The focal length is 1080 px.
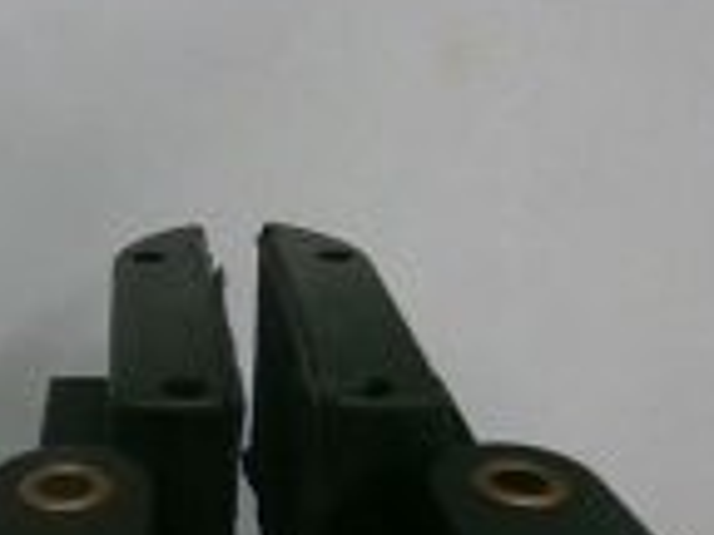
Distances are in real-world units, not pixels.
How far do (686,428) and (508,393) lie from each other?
23mm

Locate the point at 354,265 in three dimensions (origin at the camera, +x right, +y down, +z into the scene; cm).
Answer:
(-0.1, 0.0, 9.8)

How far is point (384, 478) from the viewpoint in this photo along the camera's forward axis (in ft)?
0.256

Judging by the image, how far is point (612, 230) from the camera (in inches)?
5.96

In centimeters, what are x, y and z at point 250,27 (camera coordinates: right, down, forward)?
(-1.5, -3.3, 15.0)

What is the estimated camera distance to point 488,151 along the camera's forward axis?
0.497ft

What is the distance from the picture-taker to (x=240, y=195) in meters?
0.137

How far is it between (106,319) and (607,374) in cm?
6.2

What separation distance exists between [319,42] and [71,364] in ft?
0.195

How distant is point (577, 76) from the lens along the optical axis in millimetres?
162

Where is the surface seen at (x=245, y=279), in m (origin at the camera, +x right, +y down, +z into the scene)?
(-0.014, 0.002, 0.128)

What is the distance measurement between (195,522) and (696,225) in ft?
0.330

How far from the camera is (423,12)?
160mm

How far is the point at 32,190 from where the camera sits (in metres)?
0.129

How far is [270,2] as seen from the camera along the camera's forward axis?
0.153 meters

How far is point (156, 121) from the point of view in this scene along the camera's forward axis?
139 millimetres

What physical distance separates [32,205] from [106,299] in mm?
15
